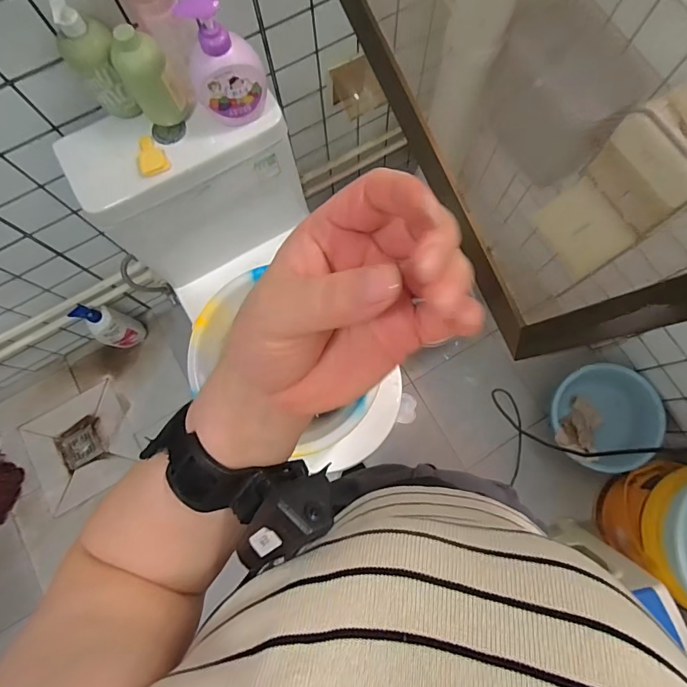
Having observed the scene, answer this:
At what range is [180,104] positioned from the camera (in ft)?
2.24

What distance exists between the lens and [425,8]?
0.91m

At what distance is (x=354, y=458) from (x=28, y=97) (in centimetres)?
82.8

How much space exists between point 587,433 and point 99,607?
1298 mm

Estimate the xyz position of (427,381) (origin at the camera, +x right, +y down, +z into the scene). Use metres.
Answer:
(0.269, 0.116, 1.386)

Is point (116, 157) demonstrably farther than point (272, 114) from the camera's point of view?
Yes

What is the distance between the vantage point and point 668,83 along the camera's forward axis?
0.69 metres

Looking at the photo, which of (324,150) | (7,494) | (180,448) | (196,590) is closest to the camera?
(180,448)

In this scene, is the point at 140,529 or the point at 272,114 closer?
the point at 140,529

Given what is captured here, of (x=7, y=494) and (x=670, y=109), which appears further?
(x=7, y=494)

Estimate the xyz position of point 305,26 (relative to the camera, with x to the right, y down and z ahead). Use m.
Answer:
(-0.071, -0.604, 0.809)

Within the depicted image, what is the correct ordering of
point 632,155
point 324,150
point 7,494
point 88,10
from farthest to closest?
point 7,494, point 324,150, point 632,155, point 88,10

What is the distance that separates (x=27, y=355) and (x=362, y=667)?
1.42 meters

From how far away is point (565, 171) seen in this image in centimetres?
92.4

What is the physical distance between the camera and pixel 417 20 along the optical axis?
93.0 cm

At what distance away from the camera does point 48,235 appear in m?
0.95

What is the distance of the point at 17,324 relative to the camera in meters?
1.12

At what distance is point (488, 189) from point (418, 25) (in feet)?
1.65

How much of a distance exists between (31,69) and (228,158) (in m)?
0.29

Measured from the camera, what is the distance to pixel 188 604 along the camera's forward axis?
27.0 cm

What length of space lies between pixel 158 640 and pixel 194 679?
0.227 feet

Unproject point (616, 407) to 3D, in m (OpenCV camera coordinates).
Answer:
(0.807, 0.185, 1.270)

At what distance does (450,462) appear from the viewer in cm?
128.6
